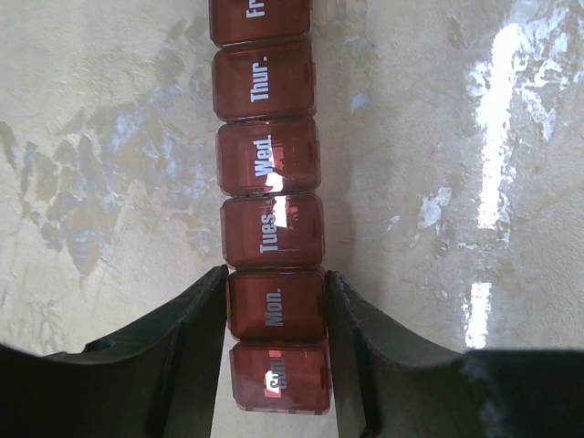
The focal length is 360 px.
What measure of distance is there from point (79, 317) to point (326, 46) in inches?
8.24

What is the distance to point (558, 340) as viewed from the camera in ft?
0.49

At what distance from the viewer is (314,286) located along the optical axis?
0.13m

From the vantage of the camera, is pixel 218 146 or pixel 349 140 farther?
pixel 349 140

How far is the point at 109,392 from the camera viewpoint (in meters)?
0.05

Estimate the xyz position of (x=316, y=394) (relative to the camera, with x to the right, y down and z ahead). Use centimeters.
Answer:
(0.7, 6.3, 13.0)

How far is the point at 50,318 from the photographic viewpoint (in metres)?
0.22

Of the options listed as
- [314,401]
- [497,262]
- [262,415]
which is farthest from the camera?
[262,415]

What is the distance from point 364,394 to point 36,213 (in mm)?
235

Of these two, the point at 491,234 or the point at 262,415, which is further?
the point at 262,415

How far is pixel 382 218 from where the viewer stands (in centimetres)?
16.5

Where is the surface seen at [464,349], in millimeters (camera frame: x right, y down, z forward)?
(74, 57, 158)

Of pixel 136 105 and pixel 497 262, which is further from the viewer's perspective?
pixel 136 105

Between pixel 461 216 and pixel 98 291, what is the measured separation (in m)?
0.20

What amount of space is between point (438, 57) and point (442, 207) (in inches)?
2.58

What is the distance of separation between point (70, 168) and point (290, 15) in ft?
0.53

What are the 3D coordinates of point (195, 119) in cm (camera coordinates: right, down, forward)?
(-5.4, -5.4, 18.7)

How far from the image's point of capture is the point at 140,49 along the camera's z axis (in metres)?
0.19

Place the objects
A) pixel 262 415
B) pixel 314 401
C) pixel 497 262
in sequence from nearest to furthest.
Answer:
pixel 314 401, pixel 497 262, pixel 262 415

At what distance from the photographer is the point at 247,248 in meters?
0.14

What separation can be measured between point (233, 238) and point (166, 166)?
0.08 metres

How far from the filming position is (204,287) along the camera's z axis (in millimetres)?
115

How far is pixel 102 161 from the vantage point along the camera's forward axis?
0.20 meters
